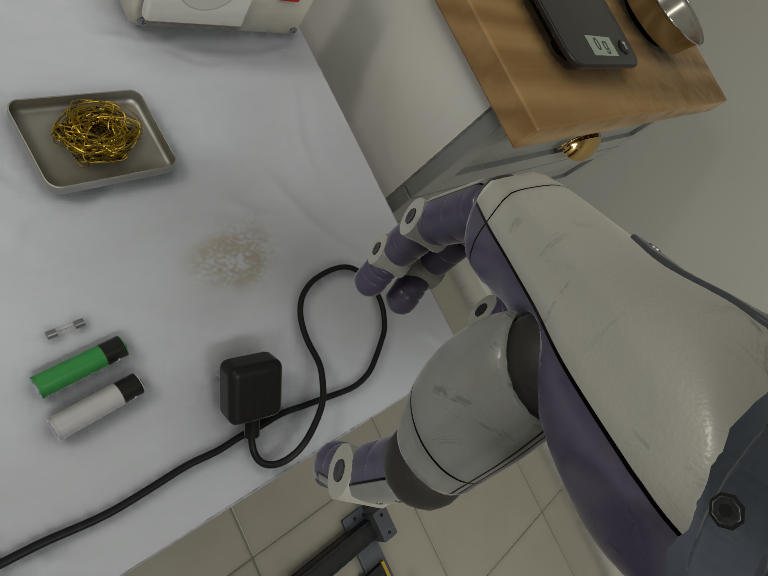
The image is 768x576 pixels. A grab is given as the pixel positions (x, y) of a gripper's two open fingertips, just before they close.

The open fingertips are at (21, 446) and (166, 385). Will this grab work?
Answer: Yes

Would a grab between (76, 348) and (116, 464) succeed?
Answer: No

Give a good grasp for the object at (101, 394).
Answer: [[25, 439], [156, 375]]

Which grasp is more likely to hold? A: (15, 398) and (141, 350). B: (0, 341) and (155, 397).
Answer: A

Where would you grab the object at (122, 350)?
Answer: [[3, 401], [144, 338]]

